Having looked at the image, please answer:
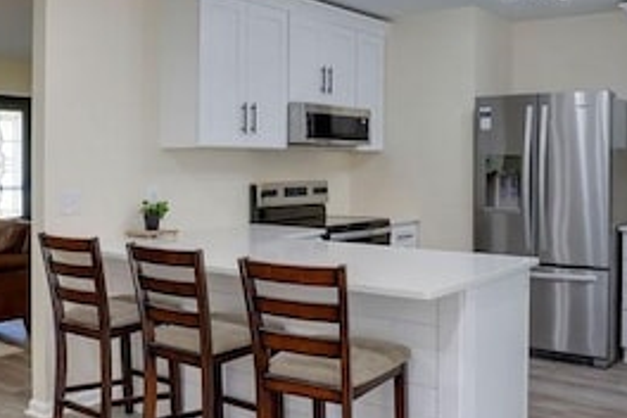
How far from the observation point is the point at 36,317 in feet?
13.0

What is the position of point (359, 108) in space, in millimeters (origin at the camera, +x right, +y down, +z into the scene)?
(356, -772, 5375)

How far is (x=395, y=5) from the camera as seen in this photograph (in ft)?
16.8

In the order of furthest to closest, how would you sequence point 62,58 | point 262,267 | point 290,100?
point 290,100
point 62,58
point 262,267

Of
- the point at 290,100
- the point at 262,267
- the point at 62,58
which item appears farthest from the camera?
the point at 290,100

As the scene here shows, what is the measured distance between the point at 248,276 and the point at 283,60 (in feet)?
8.16

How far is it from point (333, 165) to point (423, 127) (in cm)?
85

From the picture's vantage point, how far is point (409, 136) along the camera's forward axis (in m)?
5.60

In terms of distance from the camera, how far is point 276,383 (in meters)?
2.63

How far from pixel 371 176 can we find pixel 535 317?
1.71m

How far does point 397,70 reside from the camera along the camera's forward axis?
5.62 m

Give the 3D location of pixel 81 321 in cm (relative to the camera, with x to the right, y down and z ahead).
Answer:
(-107, 51, 348)

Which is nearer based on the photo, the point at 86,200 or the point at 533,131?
the point at 86,200

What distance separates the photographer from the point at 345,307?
2.40 meters

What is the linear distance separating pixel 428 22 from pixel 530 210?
64.0 inches

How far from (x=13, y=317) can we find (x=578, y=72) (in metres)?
4.70

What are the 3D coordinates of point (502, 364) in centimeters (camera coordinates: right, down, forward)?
(79, 63, 305)

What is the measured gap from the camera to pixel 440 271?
282 cm

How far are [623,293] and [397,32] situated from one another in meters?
2.53

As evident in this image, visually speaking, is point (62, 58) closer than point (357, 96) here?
Yes

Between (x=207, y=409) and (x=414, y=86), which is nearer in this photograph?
(x=207, y=409)

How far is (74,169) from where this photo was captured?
12.9 feet

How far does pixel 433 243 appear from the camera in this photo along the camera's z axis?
549 centimetres
